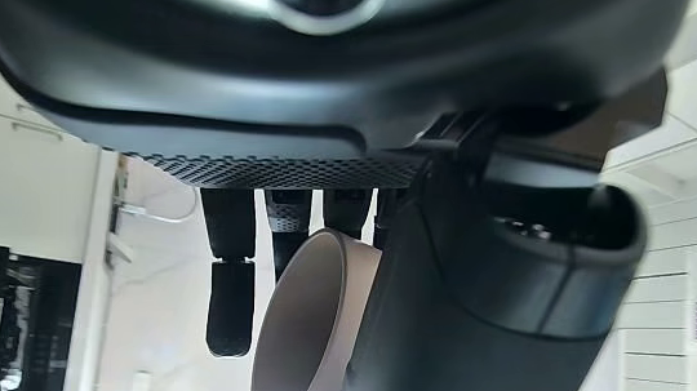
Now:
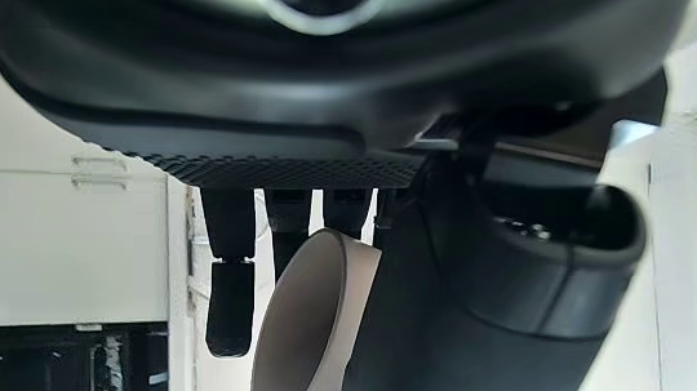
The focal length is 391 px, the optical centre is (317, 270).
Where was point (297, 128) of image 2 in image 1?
on the gripper
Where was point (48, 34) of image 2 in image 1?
on the gripper
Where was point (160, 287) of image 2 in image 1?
[83, 230]
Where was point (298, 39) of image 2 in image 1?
on the gripper
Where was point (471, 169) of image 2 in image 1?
on the gripper
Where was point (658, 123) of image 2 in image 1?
on the gripper
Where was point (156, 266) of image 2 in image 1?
[82, 212]
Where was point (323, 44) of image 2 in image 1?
on the gripper
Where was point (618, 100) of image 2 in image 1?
on the gripper
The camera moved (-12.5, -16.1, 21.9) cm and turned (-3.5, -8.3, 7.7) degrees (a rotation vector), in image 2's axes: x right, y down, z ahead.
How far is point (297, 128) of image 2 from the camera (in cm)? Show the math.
Same point in image 1: it moves with the camera, so can't triangulate
Depth ≈ 5.5 cm
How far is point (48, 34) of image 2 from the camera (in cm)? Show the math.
Same point in image 1: it moves with the camera, so can't triangulate
Depth ≈ 4.4 cm
